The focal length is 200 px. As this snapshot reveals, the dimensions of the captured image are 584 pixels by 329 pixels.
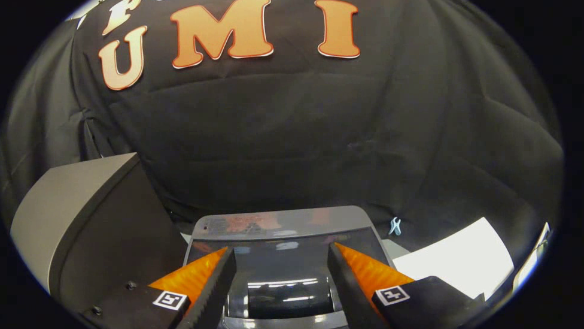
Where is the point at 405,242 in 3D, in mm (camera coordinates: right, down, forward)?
(742, 558, 1017)

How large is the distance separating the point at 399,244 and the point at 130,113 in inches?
69.23

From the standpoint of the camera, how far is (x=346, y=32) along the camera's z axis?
55.0 cm

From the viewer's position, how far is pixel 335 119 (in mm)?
762

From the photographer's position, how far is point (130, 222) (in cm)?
20.7

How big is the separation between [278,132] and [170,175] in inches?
26.02

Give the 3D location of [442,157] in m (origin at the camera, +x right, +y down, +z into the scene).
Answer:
(0.738, -0.048, 0.753)

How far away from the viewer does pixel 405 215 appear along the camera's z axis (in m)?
1.005

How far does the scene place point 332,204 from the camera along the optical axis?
1.037 meters

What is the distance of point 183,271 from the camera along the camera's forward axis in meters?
0.093

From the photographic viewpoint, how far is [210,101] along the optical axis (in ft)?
2.274

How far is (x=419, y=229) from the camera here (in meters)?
0.936

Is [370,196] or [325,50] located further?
[370,196]

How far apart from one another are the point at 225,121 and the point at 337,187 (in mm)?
643

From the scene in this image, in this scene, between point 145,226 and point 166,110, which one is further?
point 166,110

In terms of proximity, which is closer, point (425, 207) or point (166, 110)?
point (166, 110)

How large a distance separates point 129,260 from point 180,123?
0.718 m

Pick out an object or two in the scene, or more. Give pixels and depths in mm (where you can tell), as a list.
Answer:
- small pale clip (395,226): 1032 mm
- white sheet (461,258)
- grey box-like cabinet (72,219)
